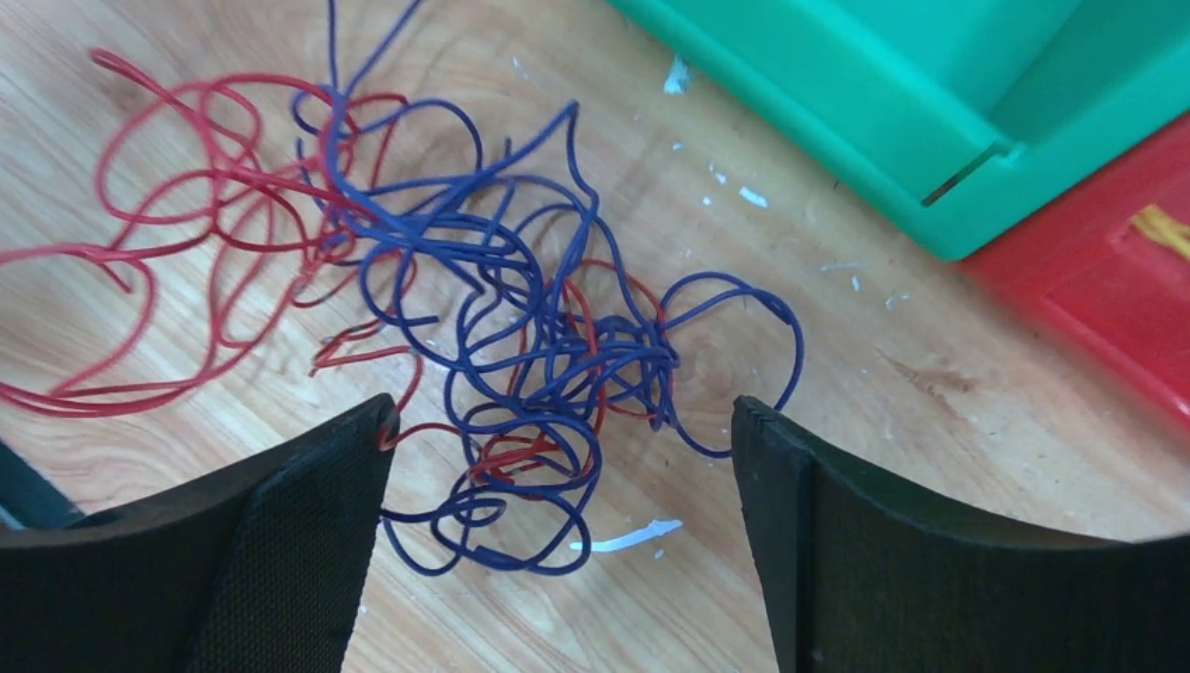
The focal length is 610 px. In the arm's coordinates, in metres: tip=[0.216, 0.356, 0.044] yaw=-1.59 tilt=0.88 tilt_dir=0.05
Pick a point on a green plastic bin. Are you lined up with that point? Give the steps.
Green plastic bin: pixel (960, 104)
Going straight down, the gripper lands at: (576, 402)
Offset right in the image: about 0.086 m
Offset up in the image: about 0.068 m
Image right, in the arm's axes = (cos(yaw), sin(yaw)) = (cos(-1.59), sin(-1.59)) = (-0.019, -1.000)
Image up, in the arm's axes = (-sin(yaw), cos(yaw)) = (1.000, -0.019)
Move = offset right * image right + offset up * image up = 0.086 * (-0.019, -1.000) + 0.068 * (1.000, -0.019) = (0.066, -0.087) m
Goal = tip + move = (0.216, 0.356) + (0.066, -0.087) = (0.282, 0.269) m
Length of the move = sqrt(0.066^2 + (-0.087)^2) = 0.109 m
Lined up (within 0.02 m)? 0.109 >= 0.02, so no
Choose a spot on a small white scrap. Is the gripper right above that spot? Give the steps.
Small white scrap: pixel (671, 87)
Going straight down, the gripper lands at: (576, 402)
Offset right in the image: about 0.027 m
Offset up in the image: about 0.092 m
Image right, in the arm's axes = (cos(yaw), sin(yaw)) = (cos(-1.59), sin(-1.59)) = (-0.019, -1.000)
Image up, in the arm's axes = (-sin(yaw), cos(yaw)) = (1.000, -0.019)
Move = offset right * image right + offset up * image up = 0.027 * (-0.019, -1.000) + 0.092 * (1.000, -0.019) = (0.091, -0.029) m
Goal = tip + move = (0.216, 0.356) + (0.091, -0.029) = (0.307, 0.327) m
Length of the move = sqrt(0.091^2 + (-0.029)^2) = 0.096 m
Lined up (within 0.02 m)? 0.096 >= 0.02, so no
